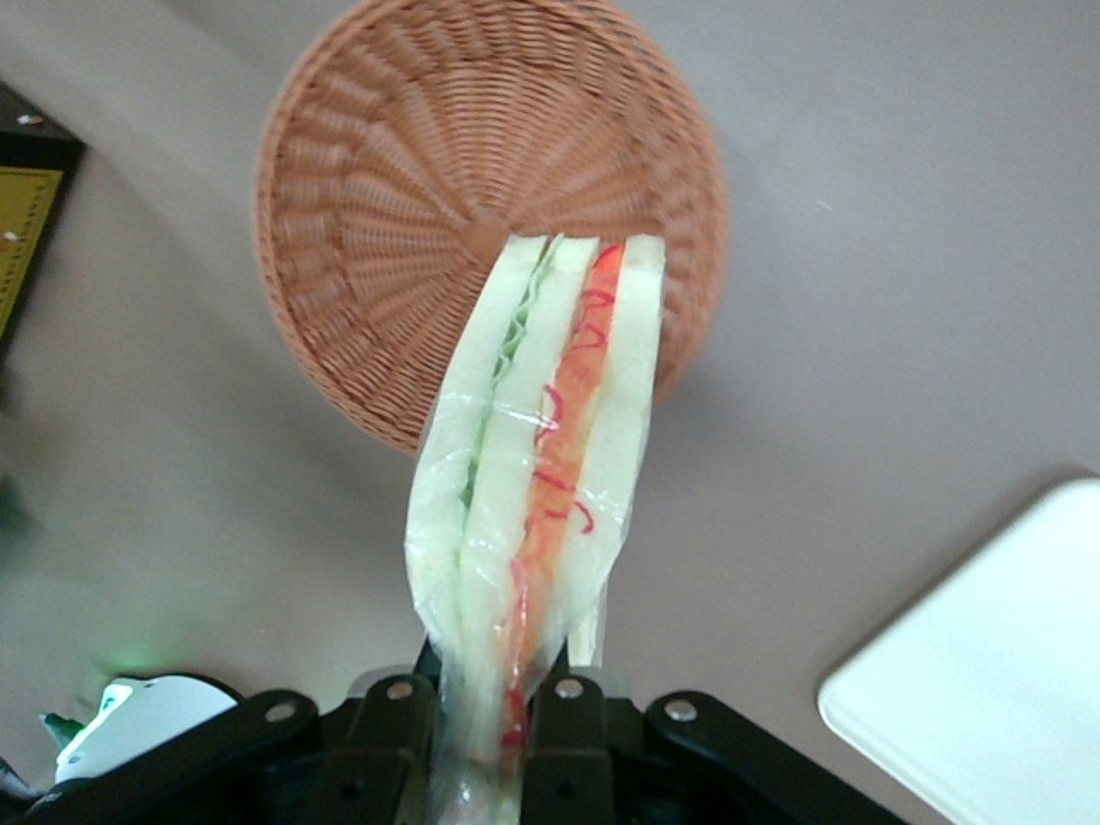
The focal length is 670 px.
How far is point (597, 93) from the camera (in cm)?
40.9
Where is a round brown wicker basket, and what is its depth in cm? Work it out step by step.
Position in the image: (440, 128)
Opposite edges: (257, 253), (716, 155)
Size in pixels = sqrt((716 - 257)^2 + (253 - 155)^2) = 469 px
Real size: about 29.1 cm
Depth = focal length * real size / size in pixels = 670 * 29.1 / 469 = 41.6 cm
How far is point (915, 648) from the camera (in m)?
0.49
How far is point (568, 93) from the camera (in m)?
0.41
